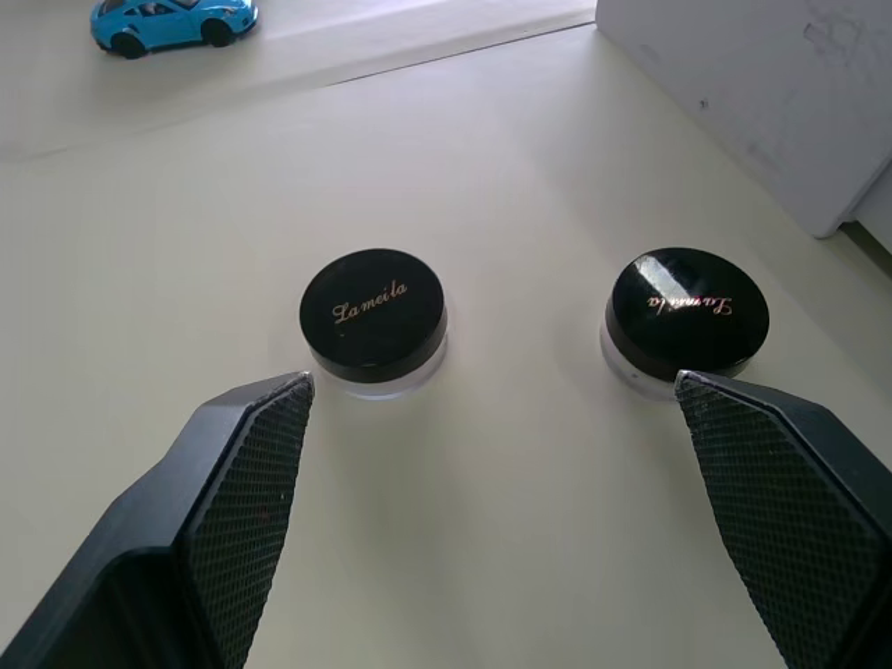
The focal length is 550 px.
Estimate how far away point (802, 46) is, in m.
0.20
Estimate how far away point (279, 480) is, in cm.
8.3
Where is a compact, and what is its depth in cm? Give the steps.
Location: (372, 310)
Edge pixels: (373, 250), (373, 397)
Size in the image = 397 − 250 = 147 px
True size ≈ 5.3 cm
Distance from the camera = focal length × true size / size in the image = 550 × 5.3 / 147 = 19.8 cm
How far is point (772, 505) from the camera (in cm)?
7.4
